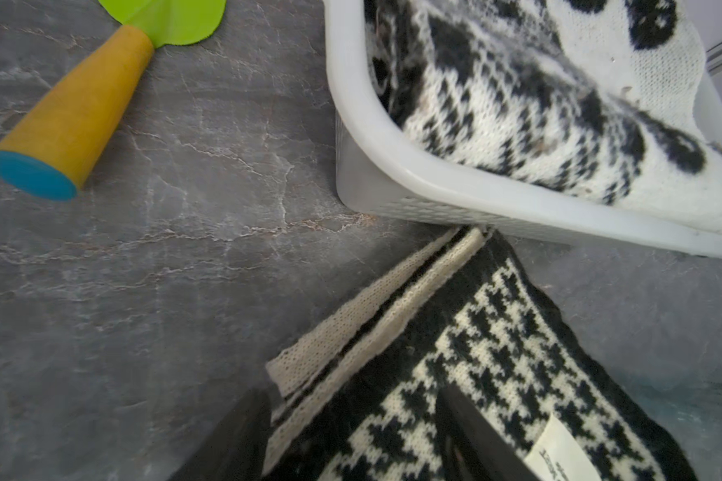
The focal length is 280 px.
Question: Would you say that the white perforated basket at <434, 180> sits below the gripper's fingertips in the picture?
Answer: No.

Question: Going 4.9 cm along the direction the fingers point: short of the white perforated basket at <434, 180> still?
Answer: No.

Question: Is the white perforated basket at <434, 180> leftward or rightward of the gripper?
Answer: Right.

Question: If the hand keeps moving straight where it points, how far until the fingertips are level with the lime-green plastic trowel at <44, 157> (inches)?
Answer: 1.7 in.

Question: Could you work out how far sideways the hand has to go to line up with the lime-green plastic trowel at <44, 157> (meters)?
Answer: 0.113 m to the left.

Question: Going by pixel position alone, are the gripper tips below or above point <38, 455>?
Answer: Above.

